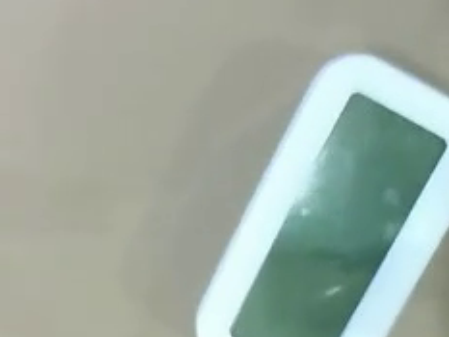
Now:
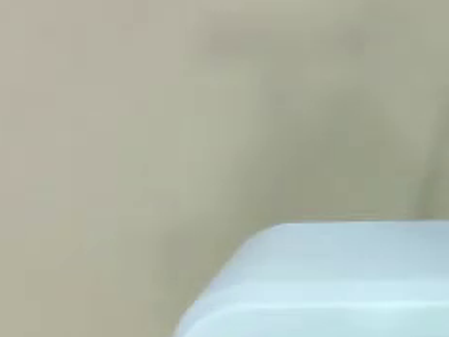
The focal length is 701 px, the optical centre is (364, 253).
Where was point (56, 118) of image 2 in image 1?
[22, 266]
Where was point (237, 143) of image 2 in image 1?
[209, 263]
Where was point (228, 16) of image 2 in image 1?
[163, 118]
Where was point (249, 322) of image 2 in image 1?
moved
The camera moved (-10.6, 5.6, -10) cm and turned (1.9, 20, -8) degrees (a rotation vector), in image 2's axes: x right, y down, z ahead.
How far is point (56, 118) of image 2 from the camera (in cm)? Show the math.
Match in image 1: (22, 266)
Lens distortion: too large to triangulate
Depth by eye ~ 34.4 cm
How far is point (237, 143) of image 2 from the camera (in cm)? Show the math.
Match in image 1: (209, 263)
Lens distortion: small
With the camera's turn undone = (209, 263) rotated by (-1.9, -20, 8) degrees = (-83, 246)
Parallax in x = -83 - 237 = -320 px
Pixels from centre = -83 - 364 = -447 px
Depth = (focal length * move right - pixels from centre * move ahead) / parallax = (701 * (-10.6) - (-447) * (-10)) / (-320) = (-7430.6 - 4470) / (-320) = -11900.6 / (-320) = 37.2 cm
